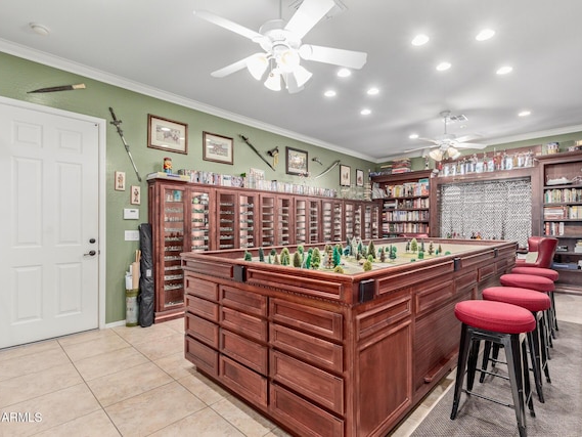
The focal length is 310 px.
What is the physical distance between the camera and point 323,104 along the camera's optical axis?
4.86 meters

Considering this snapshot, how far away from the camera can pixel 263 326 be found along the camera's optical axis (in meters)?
2.02

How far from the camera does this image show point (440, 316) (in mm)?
2415

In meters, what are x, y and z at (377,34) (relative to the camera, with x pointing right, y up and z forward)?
(0.86, 1.81, 3.00)

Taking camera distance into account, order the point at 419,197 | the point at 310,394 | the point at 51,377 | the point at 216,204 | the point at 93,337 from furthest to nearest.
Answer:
1. the point at 419,197
2. the point at 216,204
3. the point at 93,337
4. the point at 51,377
5. the point at 310,394

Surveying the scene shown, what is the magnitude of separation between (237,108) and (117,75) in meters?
1.74

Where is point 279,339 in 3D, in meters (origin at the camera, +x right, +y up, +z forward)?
(-0.07, -0.75, 1.90)

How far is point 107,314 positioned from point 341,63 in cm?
399

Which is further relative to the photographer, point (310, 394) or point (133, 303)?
point (133, 303)

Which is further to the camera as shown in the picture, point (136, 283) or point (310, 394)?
point (136, 283)

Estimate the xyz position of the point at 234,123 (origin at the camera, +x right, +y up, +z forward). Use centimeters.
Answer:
(-98, 167, 539)

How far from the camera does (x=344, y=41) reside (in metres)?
3.12

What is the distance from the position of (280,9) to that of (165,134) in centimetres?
260

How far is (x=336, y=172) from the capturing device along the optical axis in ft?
24.8

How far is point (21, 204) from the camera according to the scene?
340cm

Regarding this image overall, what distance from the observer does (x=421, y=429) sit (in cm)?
191

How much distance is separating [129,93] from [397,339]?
4360mm

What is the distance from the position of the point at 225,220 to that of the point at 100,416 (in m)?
3.05

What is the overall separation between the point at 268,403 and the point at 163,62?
3.68 metres

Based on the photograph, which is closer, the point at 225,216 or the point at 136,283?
the point at 136,283

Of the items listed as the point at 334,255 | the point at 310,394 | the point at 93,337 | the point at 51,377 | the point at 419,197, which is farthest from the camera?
the point at 419,197

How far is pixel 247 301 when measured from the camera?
7.06 feet

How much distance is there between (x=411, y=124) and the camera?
227 inches
